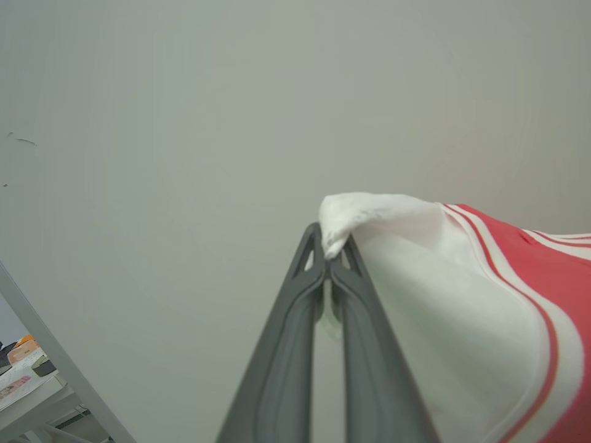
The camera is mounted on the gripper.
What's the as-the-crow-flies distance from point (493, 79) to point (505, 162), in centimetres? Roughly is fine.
about 9 cm

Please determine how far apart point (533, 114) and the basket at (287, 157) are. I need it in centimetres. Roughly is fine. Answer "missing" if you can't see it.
missing

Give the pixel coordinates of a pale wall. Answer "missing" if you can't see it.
(167, 123)

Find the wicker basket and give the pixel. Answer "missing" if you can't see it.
missing

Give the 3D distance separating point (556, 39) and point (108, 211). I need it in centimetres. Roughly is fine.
about 55 cm

